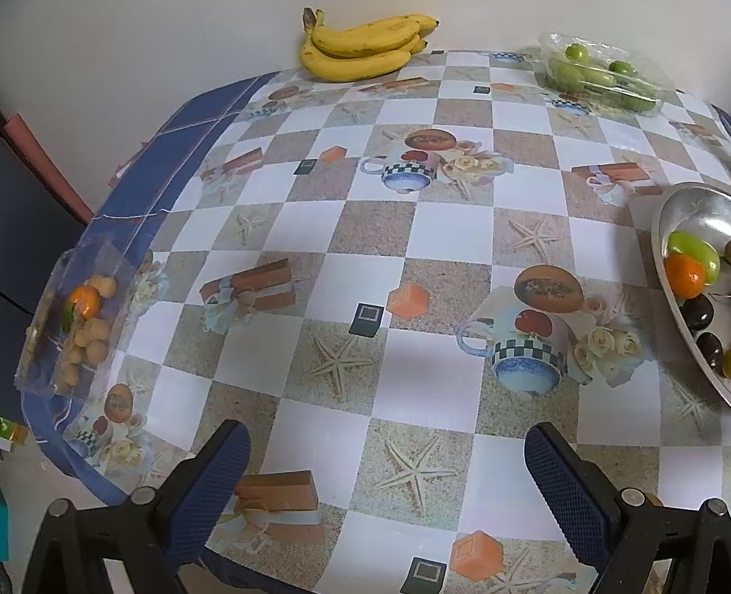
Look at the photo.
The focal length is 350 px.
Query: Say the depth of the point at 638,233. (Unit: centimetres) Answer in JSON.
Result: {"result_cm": 23.1}
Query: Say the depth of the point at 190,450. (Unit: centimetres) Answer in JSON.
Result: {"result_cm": 22.6}
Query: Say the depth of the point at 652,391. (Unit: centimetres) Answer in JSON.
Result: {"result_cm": 17.0}
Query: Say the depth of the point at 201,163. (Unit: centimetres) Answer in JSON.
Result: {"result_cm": 43.2}
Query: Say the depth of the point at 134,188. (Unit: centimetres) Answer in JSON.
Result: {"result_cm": 47.2}
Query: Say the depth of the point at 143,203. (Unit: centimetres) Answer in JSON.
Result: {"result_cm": 43.2}
